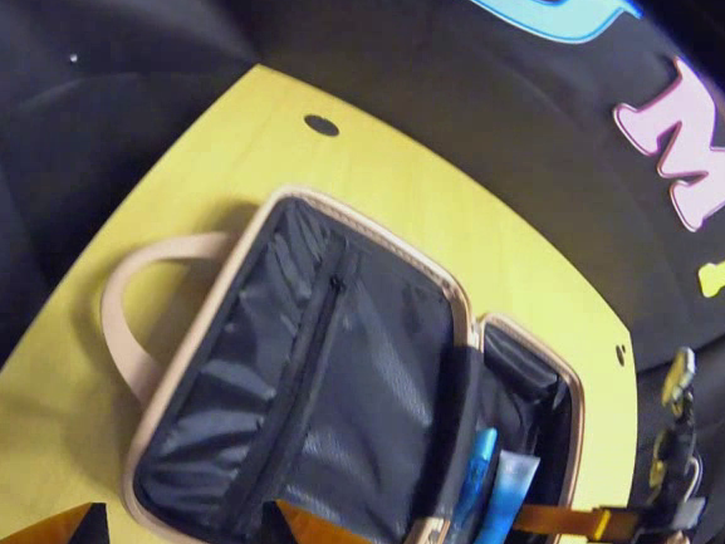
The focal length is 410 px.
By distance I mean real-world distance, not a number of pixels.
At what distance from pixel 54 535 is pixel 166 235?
289mm

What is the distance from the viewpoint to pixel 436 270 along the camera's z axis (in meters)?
0.388

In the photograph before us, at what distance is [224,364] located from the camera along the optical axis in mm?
225

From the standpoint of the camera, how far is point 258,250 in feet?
0.943

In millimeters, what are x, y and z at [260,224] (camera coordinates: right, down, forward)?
(-75, -42, 298)

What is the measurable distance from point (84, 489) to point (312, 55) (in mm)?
671

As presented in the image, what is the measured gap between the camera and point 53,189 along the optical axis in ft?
1.313

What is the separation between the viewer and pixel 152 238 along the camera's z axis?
0.302 meters

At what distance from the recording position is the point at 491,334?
0.413 m

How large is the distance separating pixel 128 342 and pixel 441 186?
1.873 feet

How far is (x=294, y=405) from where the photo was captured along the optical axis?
9.49 inches

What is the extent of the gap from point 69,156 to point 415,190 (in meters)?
0.488

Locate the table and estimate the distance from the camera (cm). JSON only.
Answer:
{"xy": [40, 424], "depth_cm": 16.8}

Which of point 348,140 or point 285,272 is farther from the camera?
point 348,140

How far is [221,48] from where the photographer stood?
533 mm

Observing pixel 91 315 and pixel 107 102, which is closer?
pixel 91 315

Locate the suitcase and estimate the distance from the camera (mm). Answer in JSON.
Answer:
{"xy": [210, 354], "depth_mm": 222}

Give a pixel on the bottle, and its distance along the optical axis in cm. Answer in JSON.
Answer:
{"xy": [475, 476], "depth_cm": 32.6}

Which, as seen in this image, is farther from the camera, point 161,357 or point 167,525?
point 161,357

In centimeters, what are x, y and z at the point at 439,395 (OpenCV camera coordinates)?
(7.2, 11.2, 33.0)
